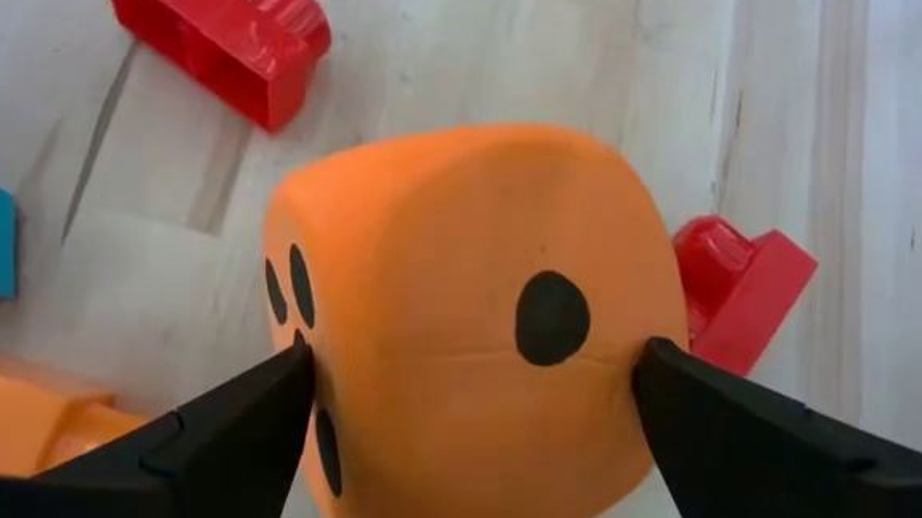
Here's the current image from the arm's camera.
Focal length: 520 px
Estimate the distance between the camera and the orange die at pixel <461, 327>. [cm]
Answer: approximately 9.0 centimetres
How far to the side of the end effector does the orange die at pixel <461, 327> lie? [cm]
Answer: 0.4 centimetres to the left
